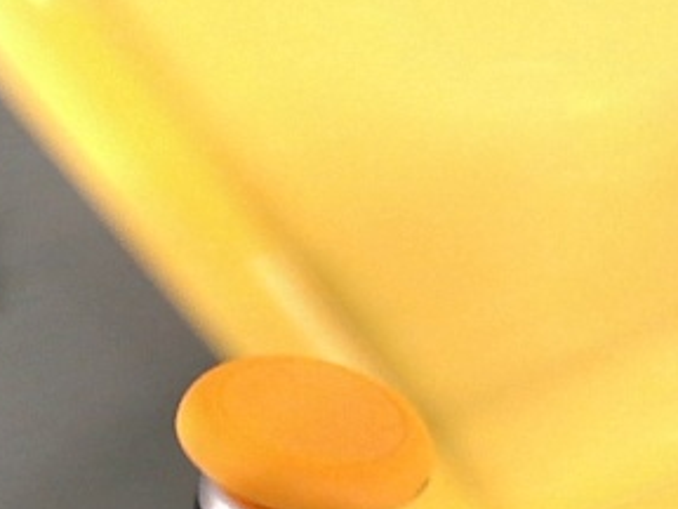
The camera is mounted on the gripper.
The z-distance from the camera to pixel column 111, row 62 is 11.0 inches.
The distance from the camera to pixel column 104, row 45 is 10.9 inches.
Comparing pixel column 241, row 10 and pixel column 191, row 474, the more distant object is pixel column 191, row 474.
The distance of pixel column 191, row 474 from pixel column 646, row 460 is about 6.8 inches.
